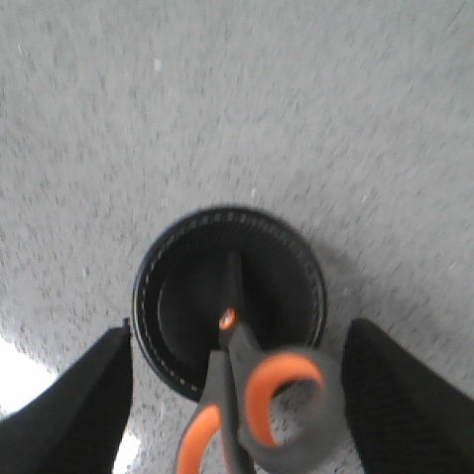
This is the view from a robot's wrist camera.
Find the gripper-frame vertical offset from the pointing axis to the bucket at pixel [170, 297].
The TCP, moving up or down in the gripper's frame to center on the bucket at pixel [170, 297], needs to go 43 mm down.
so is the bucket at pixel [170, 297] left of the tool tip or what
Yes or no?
Yes.
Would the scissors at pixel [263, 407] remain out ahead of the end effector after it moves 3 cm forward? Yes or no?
No.
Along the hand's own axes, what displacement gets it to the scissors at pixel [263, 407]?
Shift 6 mm to the right, 26 mm down and 14 mm forward.
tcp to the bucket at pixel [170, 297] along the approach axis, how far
109 mm or so.
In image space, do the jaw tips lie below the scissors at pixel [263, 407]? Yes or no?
No.
